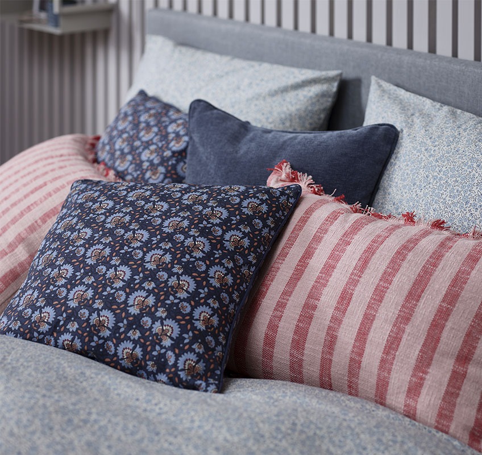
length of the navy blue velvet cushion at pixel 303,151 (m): 0.50
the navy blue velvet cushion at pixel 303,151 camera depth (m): 2.53
